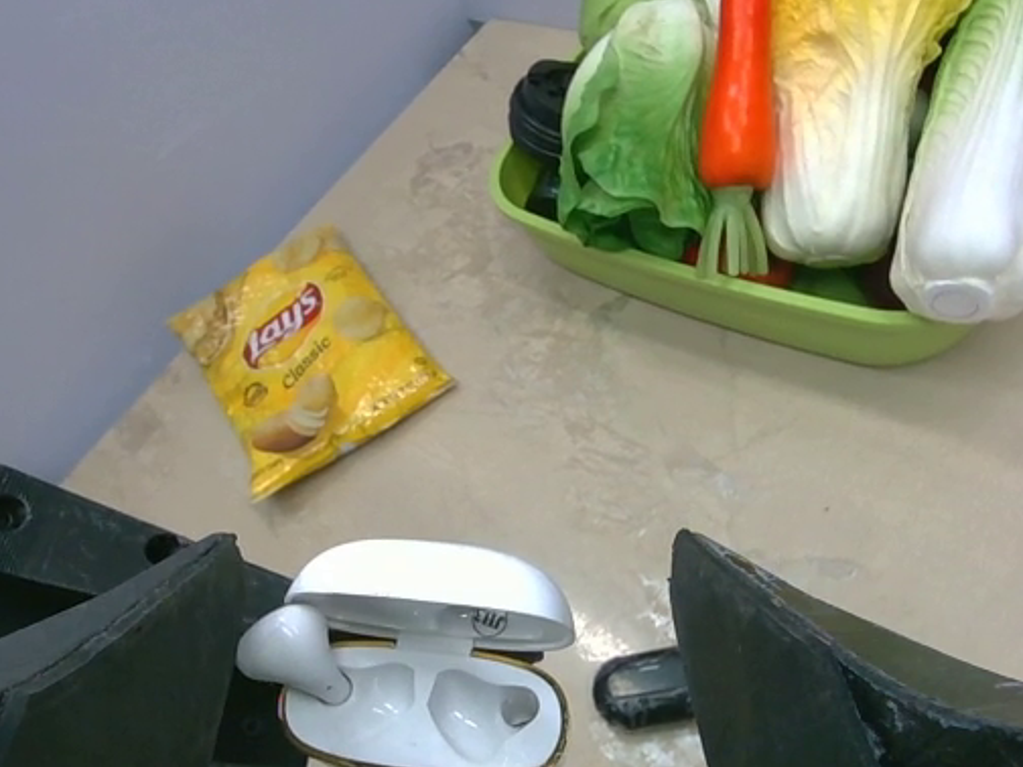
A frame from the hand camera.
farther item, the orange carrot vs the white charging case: the orange carrot
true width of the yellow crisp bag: 0.164 m
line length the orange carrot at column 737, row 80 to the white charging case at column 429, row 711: 0.408 m
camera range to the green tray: 0.497 m
